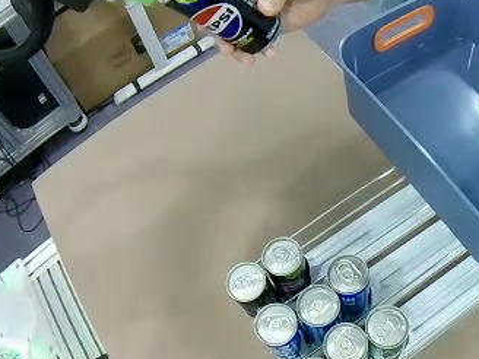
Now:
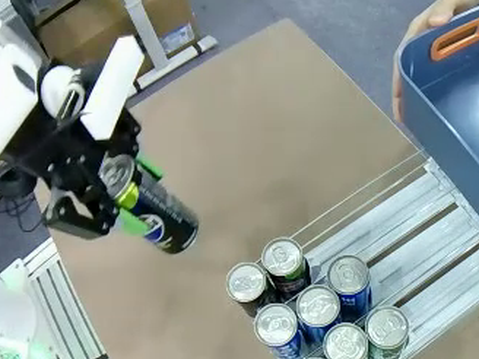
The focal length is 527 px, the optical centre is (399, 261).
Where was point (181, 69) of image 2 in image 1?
[181, 69]
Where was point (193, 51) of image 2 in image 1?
[193, 51]
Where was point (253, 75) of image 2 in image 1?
[253, 75]
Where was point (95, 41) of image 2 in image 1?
[95, 39]
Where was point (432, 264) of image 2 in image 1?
[432, 264]
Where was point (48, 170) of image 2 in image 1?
moved
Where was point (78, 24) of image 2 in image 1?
[77, 22]
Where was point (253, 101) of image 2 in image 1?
[253, 101]
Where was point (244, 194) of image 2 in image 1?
[244, 194]
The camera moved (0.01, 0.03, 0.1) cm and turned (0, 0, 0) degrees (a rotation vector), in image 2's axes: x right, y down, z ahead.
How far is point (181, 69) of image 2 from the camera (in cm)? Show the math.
Match in image 1: (181, 69)
Lens distortion: too large to triangulate
Depth ≈ 192.4 cm
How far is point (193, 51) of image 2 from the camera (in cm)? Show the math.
Match in image 1: (193, 51)
Lens distortion: too large to triangulate
Depth ≈ 193.7 cm
